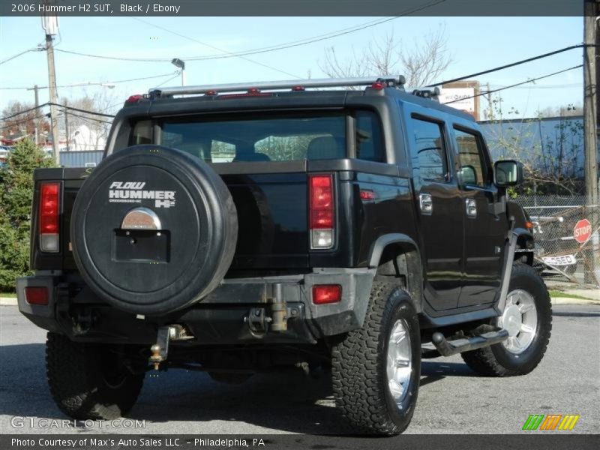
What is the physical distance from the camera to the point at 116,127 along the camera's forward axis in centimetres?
674

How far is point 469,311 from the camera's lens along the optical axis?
289 inches

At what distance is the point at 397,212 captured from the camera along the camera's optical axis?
231 inches

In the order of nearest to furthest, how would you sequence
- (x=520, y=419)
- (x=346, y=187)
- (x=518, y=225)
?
1. (x=346, y=187)
2. (x=520, y=419)
3. (x=518, y=225)

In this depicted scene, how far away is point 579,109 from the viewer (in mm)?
44469

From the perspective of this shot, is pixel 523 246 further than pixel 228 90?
Yes

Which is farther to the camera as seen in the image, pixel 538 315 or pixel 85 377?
pixel 538 315

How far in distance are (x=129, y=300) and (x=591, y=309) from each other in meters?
11.7

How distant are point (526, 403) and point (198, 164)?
3292 mm

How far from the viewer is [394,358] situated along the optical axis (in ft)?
19.2

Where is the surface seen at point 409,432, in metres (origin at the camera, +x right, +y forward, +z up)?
(0.70, 5.91, -1.34)

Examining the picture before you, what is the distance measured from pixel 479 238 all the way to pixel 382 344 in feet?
7.32

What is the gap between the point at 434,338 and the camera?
21.4ft

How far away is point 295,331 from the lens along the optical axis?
17.1 feet

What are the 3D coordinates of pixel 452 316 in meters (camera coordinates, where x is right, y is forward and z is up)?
(1.17, 7.02, -0.70)

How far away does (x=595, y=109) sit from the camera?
1995cm

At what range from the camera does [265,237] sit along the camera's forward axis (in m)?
5.46

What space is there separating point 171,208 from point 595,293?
14.8m

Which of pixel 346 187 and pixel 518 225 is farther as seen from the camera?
pixel 518 225

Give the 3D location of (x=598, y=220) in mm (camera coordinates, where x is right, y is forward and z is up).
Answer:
(6278, 19266, 103)

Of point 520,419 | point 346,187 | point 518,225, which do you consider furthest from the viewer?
point 518,225

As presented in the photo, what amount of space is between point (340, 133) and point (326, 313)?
1.58 metres

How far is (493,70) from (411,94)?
646 inches
